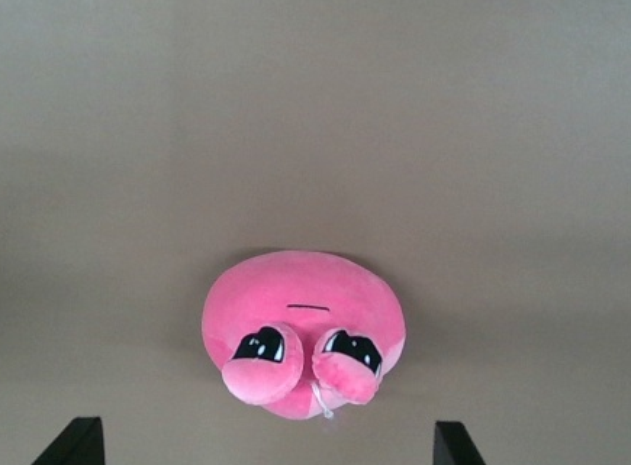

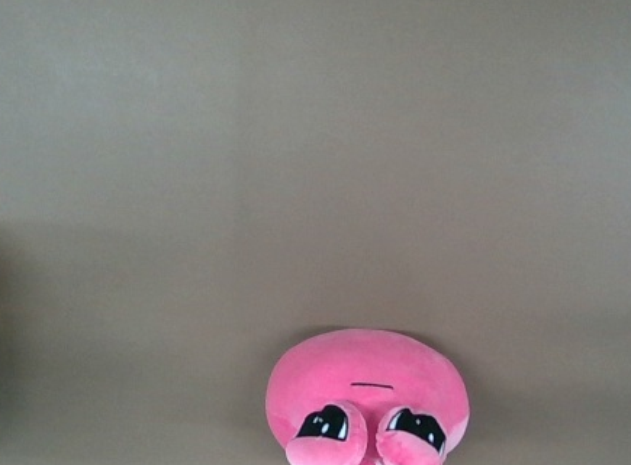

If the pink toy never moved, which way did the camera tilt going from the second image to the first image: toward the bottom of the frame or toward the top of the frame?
toward the bottom of the frame

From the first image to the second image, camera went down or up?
up

